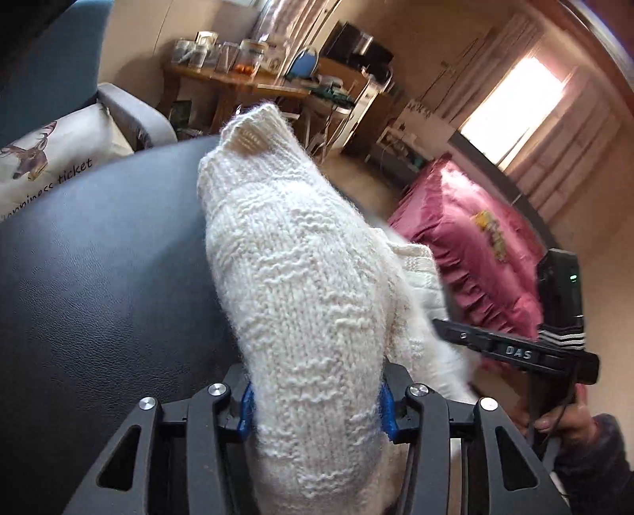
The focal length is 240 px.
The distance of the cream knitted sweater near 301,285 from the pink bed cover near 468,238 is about 73cm.
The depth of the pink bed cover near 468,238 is 64cm.
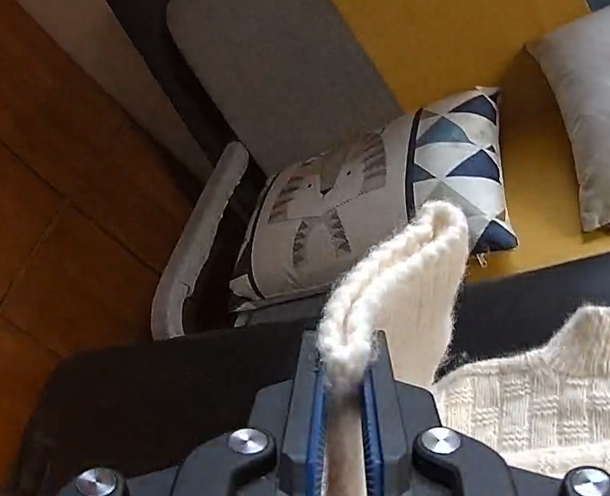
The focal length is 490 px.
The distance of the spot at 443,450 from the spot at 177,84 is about 113cm.
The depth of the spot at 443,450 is 8cm.
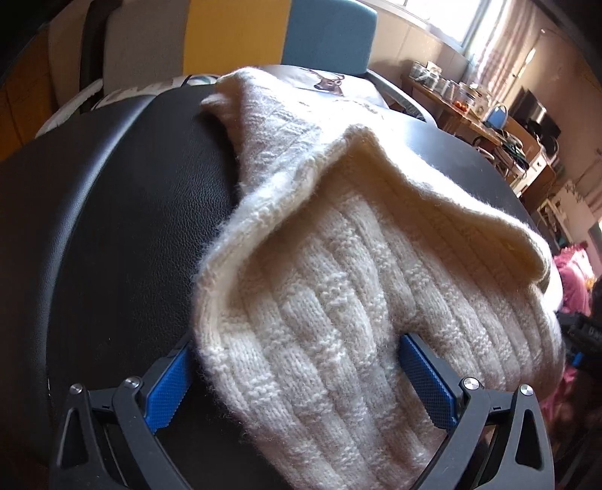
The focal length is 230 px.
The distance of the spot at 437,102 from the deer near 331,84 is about 63cm.
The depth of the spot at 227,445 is 10cm.
